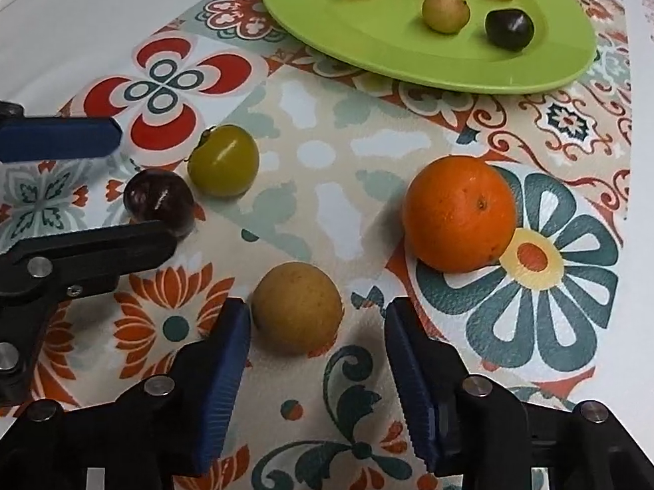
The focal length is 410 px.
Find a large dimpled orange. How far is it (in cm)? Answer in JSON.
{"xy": [460, 213], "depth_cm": 12.2}
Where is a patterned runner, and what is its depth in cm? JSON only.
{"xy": [358, 459], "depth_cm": 10.8}
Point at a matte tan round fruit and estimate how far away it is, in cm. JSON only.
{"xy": [299, 306], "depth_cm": 11.5}
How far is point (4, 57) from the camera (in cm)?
24.8
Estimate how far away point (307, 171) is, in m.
0.170
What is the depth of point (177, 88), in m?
0.204
